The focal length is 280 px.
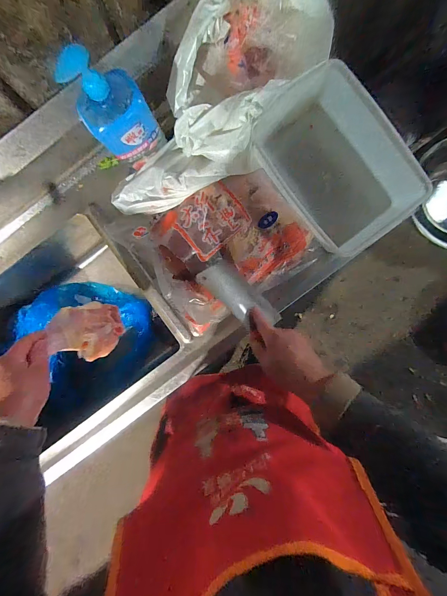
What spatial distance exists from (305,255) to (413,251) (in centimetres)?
114.0

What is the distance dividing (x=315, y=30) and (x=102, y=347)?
2.325ft

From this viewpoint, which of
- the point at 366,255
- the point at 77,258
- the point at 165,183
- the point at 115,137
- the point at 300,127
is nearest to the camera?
the point at 115,137

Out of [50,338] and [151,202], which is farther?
[151,202]

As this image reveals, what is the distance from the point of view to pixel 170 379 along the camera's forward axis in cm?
65.4

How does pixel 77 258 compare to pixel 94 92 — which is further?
pixel 77 258

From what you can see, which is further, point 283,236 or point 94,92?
point 283,236

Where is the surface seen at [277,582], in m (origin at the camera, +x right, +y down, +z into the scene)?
(0.037, 0.194, 0.189)

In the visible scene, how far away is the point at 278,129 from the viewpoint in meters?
0.626

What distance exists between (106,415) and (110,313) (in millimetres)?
266

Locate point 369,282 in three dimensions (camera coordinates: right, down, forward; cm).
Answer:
(87.7, -9.4, 166.2)

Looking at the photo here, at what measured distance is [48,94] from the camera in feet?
1.816

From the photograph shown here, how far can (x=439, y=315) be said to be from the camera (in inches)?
58.60

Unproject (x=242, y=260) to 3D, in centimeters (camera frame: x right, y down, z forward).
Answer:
(4.0, -8.1, 59.8)

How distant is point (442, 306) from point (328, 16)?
4.877ft

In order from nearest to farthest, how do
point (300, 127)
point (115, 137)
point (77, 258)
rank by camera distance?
point (115, 137)
point (300, 127)
point (77, 258)

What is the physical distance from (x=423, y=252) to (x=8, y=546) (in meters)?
1.742

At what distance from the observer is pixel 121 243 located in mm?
613

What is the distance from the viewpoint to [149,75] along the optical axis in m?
0.590

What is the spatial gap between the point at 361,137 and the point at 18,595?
2.964 feet

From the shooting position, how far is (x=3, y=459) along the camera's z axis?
1.106 ft

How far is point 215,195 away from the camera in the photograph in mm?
605

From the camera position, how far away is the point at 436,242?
1.354 meters
